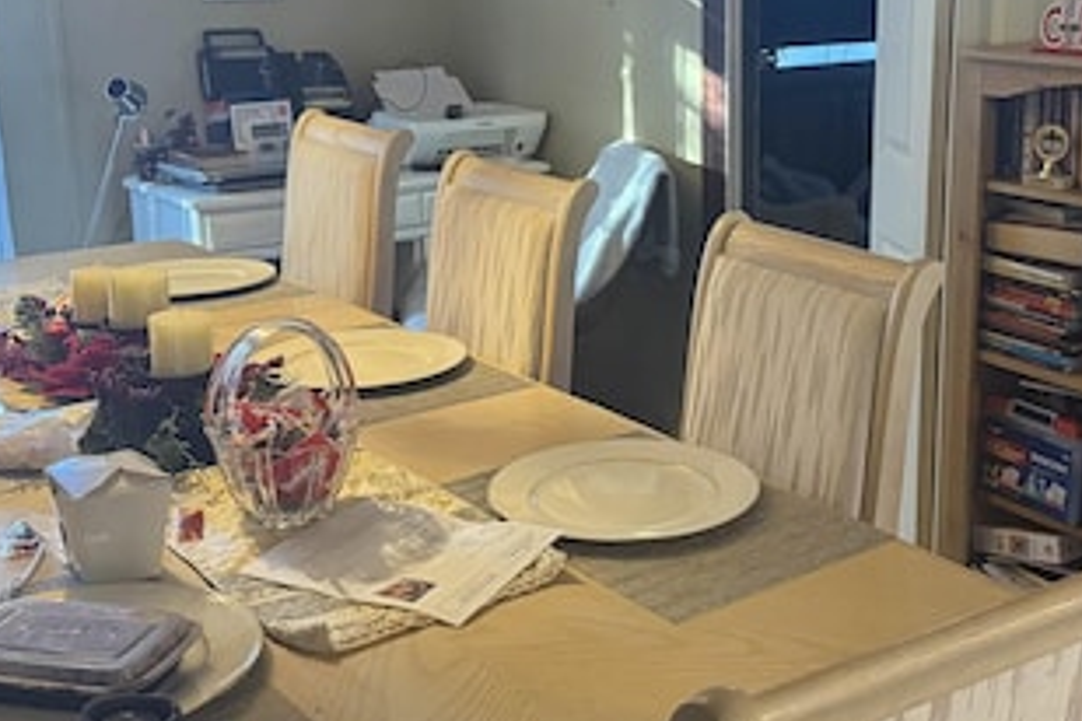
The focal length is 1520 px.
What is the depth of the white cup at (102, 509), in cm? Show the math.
Endpoints: (117, 451), (117, 583)
Actual size ~ 12.6 cm
Apparent size = 583 - 451 = 132 px
Depth = focal length * actual size / apparent size = 1520 * 12.6 / 132 = 145.1 cm
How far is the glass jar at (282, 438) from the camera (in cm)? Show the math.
Endpoints: (280, 319), (280, 533)
Actual size ~ 22.3 cm
Apparent size = 533 - 319 = 214 px
Depth = focal length * actual size / apparent size = 1520 * 22.3 / 214 = 158.4 cm
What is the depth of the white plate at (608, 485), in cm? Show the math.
Endpoints: (486, 491), (763, 491)
Actual size ~ 30.5 cm
Apparent size = 763 - 486 = 277 px
Depth = focal length * actual size / apparent size = 1520 * 30.5 / 277 = 167.4 cm
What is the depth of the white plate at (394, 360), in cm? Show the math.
Endpoints: (349, 363), (467, 349)
Actual size ~ 17.2 cm
Apparent size = sqrt((467 - 349)**2 + (363 - 349)**2) = 119 px
Depth = focal length * actual size / apparent size = 1520 * 17.2 / 119 = 219.7 cm
